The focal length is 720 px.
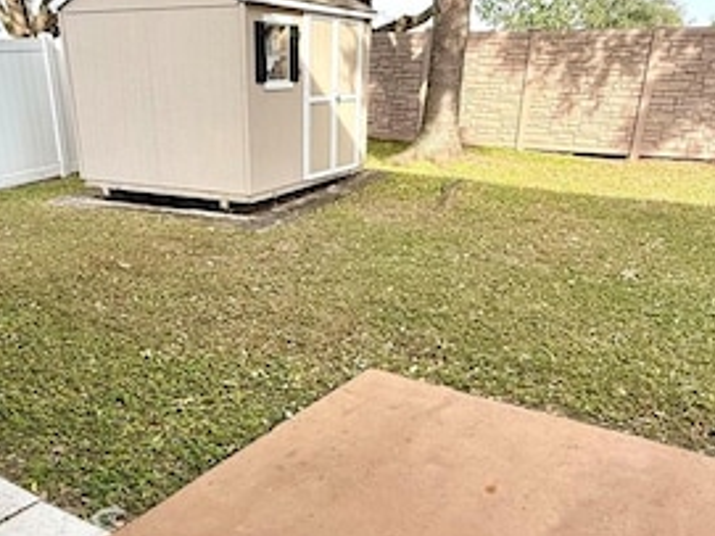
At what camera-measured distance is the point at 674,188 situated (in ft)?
30.5

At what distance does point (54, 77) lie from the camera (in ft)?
29.9

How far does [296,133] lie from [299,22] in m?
1.08

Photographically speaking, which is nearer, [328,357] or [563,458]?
[563,458]

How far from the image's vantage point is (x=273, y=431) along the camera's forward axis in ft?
9.61

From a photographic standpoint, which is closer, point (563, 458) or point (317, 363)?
point (563, 458)

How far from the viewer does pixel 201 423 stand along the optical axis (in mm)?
2989

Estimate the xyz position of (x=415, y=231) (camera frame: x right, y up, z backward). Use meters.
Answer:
(0.51, 0.28, -6.77)

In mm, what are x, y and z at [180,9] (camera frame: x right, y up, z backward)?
(-1674, 2331, -7064)

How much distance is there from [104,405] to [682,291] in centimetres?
390

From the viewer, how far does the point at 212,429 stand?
116 inches

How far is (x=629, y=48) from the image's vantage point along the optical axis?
11571mm

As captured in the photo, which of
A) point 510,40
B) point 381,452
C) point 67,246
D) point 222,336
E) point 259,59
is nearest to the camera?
point 381,452

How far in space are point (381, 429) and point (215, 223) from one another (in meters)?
4.47

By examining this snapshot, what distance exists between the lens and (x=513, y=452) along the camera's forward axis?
9.29 ft

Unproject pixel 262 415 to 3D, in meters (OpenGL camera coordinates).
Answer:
(-0.43, -0.67, -3.10)

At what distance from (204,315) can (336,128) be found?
4.92 metres

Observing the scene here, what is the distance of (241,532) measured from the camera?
2.22m

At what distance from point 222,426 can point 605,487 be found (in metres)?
1.54

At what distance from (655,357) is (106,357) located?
2906mm

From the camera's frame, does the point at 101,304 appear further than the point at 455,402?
Yes

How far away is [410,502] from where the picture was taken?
8.02 ft

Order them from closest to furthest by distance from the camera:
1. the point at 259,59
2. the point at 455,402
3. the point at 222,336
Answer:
the point at 455,402 → the point at 222,336 → the point at 259,59
